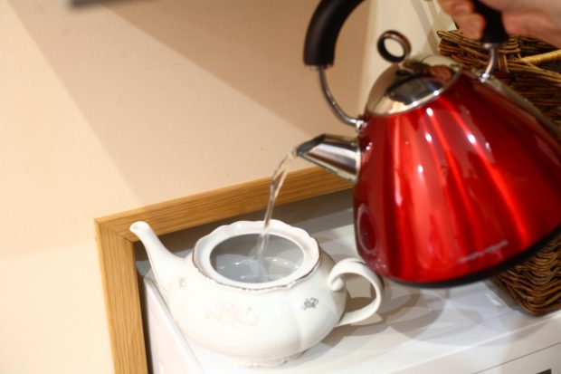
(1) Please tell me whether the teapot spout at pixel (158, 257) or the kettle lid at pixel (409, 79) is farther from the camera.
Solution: teapot spout
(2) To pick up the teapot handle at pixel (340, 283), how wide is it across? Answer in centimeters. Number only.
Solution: 5.0
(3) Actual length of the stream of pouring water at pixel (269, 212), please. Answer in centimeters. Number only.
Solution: 14.0
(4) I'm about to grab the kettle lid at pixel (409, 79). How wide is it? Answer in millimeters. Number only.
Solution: 80
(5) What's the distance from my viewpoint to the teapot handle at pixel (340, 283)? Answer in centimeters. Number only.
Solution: 110.7
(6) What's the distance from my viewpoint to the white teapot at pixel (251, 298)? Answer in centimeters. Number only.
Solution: 107.2
